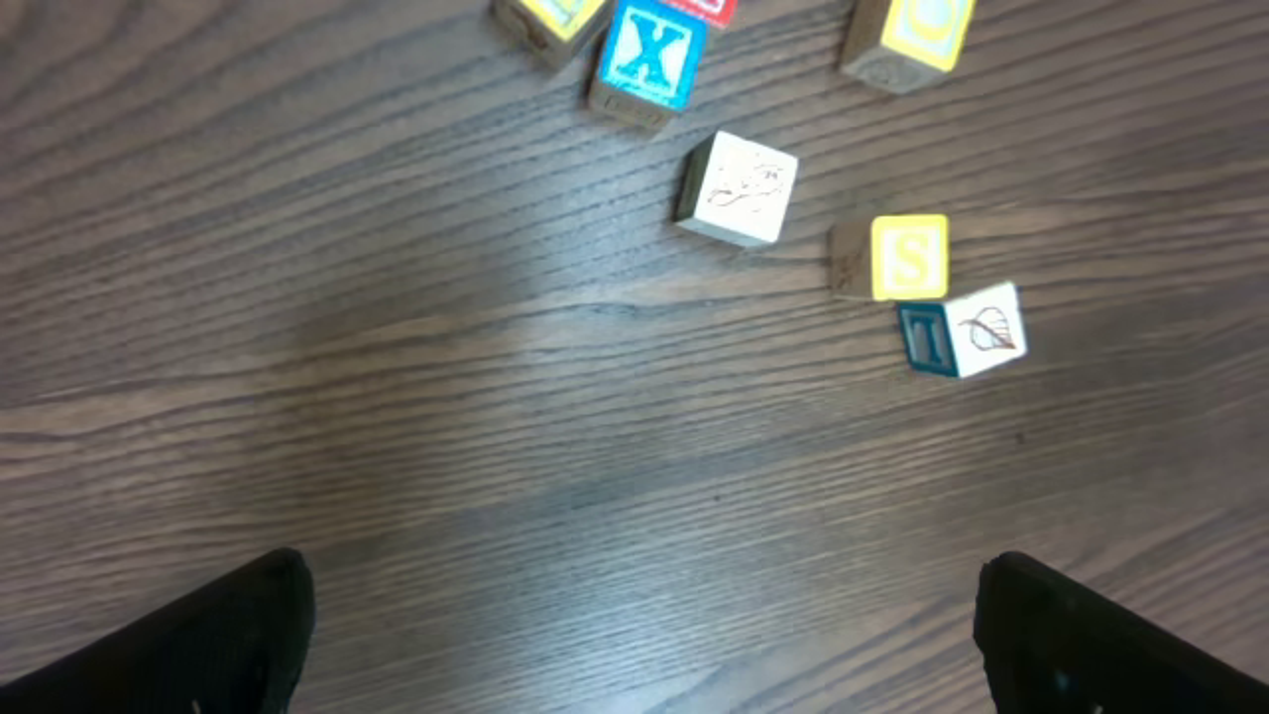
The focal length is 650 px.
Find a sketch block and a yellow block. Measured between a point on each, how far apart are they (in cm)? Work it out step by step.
Sketch block: pixel (905, 38), depth ~ 22.1 cm
Yellow block: pixel (909, 237), depth ~ 22.9 cm
Gap in the image plane ~ 6.7 cm
Depth gap = 22.9 - 22.1 = 0.8 cm
Distance = sqrt(gap in the image plane**2 + depth gap**2) = sqrt(6.7**2 + 0.8**2) = 6.7 cm
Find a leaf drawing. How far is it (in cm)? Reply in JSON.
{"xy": [988, 326], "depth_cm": 24.0}
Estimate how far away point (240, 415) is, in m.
0.22
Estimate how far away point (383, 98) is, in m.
0.22
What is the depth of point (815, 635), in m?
0.28
